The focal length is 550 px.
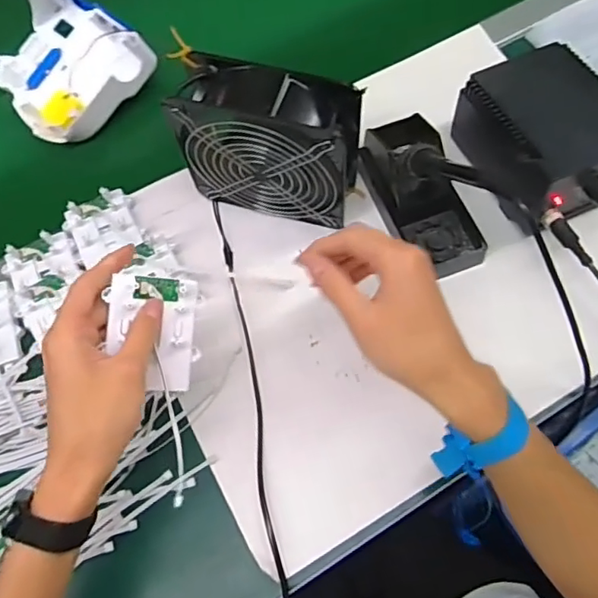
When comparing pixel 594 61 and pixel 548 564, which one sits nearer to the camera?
pixel 548 564

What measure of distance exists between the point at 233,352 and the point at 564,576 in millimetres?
303

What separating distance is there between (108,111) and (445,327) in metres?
0.435

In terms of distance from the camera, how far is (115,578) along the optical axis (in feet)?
1.403

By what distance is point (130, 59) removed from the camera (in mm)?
577

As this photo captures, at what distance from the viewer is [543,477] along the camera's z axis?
379 millimetres

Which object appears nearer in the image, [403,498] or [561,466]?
[561,466]

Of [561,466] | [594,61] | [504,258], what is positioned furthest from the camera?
[594,61]

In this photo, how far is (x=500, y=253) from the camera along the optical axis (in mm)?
488

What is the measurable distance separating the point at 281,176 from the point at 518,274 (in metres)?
0.227

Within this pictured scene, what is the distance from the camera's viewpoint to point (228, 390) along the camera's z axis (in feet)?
1.565

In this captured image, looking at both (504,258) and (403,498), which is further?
(504,258)

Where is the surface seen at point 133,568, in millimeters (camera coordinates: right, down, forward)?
(-125, 204, 430)

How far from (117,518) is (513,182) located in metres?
0.449

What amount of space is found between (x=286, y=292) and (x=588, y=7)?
476 mm

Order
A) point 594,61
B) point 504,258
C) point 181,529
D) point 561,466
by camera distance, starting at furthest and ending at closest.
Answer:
point 594,61, point 504,258, point 181,529, point 561,466

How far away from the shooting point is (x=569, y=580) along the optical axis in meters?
0.386

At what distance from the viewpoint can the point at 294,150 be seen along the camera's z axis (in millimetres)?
430

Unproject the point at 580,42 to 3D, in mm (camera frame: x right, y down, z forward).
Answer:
(308, -279, 573)

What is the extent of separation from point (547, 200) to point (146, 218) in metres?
0.380

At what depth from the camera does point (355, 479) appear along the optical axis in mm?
451

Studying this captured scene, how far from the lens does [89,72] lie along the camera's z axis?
22.97 inches

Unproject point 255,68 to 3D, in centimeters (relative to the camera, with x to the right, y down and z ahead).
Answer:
(-3.5, -18.5, 43.1)
